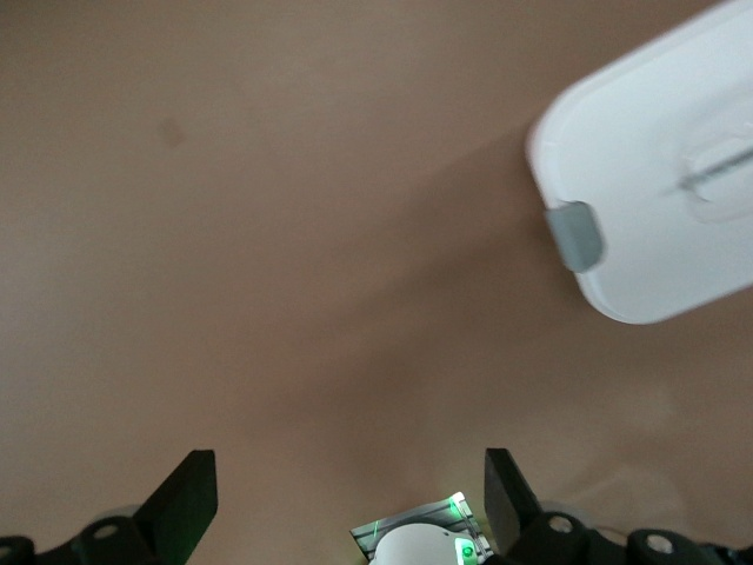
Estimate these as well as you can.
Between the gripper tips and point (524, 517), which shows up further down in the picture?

In the picture, point (524, 517) appears further down.

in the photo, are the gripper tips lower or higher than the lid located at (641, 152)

In the photo, the gripper tips appear lower than the lid located at (641, 152).

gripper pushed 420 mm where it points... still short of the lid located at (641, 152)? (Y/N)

N

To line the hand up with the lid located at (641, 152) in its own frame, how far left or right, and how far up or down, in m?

You'd move 0.232 m right and 0.157 m up.

